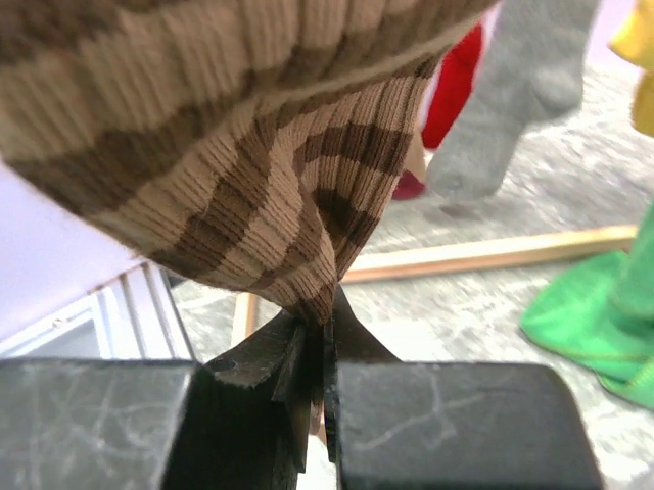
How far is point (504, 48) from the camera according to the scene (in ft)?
0.99

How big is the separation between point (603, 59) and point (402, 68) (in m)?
0.72

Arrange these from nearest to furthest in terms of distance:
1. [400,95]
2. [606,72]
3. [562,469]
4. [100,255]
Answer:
1. [562,469]
2. [400,95]
3. [100,255]
4. [606,72]

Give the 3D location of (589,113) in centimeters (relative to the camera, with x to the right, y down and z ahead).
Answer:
(35.5, -18.1, 55.5)

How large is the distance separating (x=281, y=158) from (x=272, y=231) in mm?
15

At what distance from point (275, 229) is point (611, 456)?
64 mm

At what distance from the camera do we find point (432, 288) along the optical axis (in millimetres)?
428

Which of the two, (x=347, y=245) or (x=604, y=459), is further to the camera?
(x=347, y=245)

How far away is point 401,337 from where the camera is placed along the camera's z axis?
401 millimetres

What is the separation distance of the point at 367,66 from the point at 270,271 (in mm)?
45

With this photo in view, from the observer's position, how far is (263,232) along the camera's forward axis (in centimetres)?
7.9

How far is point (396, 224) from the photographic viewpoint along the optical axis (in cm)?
48.9

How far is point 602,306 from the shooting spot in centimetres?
36.3

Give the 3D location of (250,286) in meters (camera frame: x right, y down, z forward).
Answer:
(-0.018, 0.009, 0.086)

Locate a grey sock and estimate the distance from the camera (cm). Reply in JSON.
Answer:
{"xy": [521, 92], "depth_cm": 31.7}

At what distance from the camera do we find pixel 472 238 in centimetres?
45.8

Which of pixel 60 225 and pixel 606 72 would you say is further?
pixel 606 72

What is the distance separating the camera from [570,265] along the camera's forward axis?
415 millimetres
